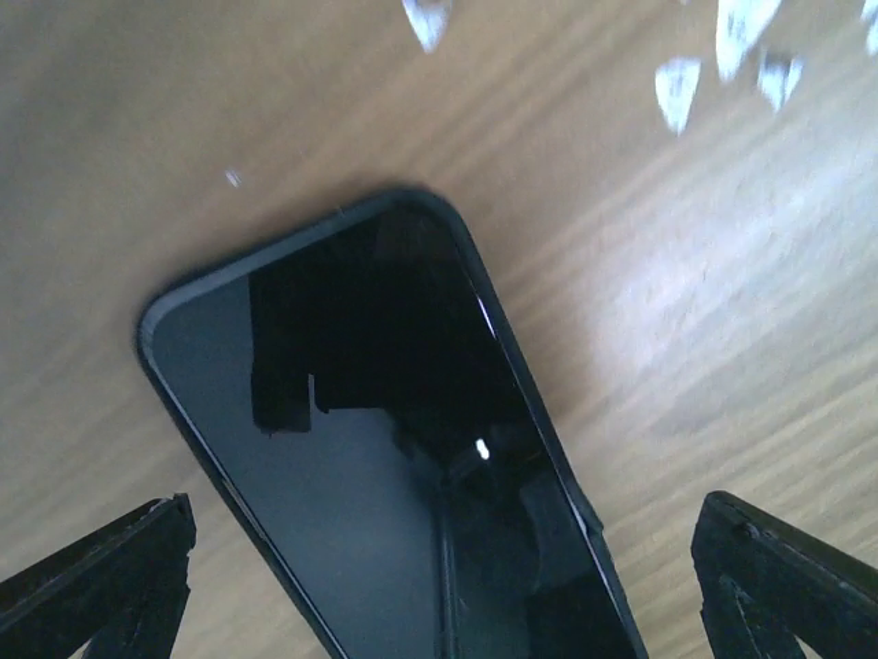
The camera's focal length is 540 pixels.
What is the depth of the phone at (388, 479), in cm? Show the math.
Physical size: about 7.7 cm
Endpoints: (254, 540), (545, 409)
Size in the image = sqrt((545 - 254)^2 + (540 - 409)^2) = 319 px
Distance = focal length * physical size / size in the image = 540 * 7.7 / 319 = 13.0 cm
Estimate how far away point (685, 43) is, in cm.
10.4
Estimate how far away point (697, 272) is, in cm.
11.9
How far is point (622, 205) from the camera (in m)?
0.114
